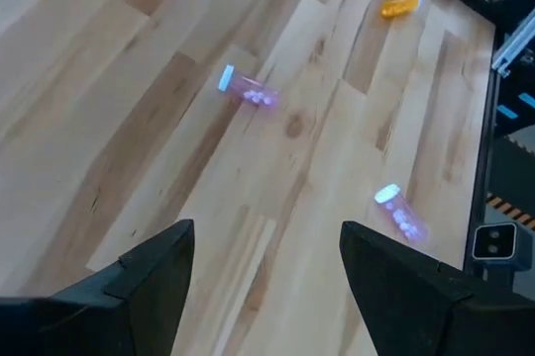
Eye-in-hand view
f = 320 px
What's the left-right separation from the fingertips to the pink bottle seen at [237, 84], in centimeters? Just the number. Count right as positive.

-1.9

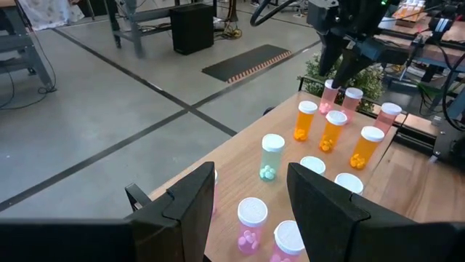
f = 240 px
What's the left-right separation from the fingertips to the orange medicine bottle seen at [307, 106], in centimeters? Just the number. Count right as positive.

+9.9

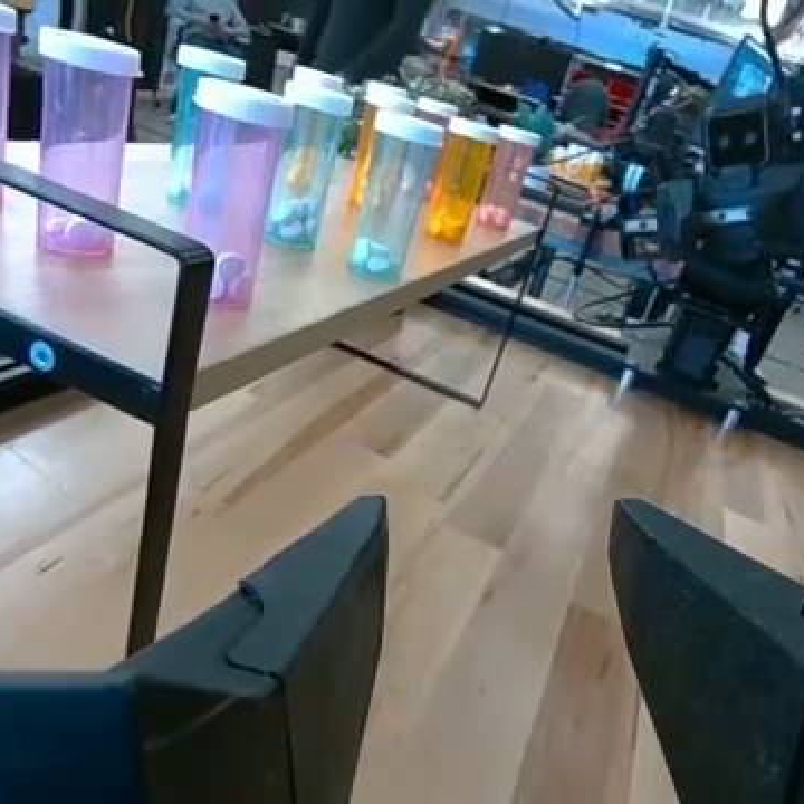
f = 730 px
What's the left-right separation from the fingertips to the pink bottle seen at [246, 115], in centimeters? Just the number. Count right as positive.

-6.4

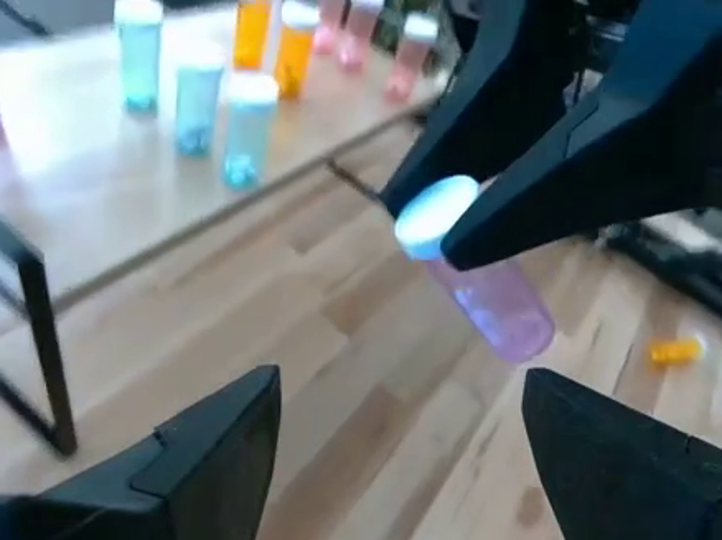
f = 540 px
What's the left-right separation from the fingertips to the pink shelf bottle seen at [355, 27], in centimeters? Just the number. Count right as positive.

-1.9

